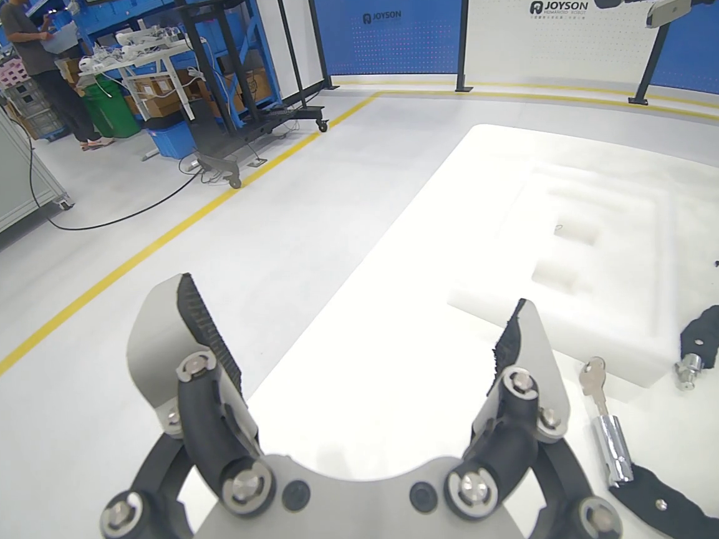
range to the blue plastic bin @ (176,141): 237.6 centimeters
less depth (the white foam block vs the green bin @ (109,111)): the white foam block
